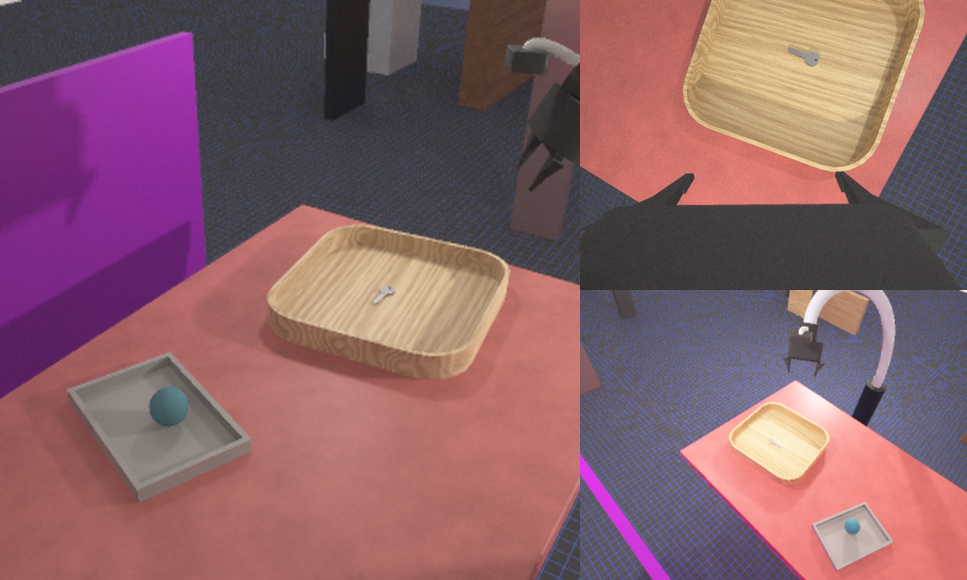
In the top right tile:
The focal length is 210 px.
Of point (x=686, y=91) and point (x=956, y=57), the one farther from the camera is point (x=956, y=57).
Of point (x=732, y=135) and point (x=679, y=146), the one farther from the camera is point (x=679, y=146).
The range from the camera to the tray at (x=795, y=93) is 0.319 meters.
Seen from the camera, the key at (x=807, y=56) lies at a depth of 0.314 meters.
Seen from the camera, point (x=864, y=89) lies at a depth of 0.306 meters.
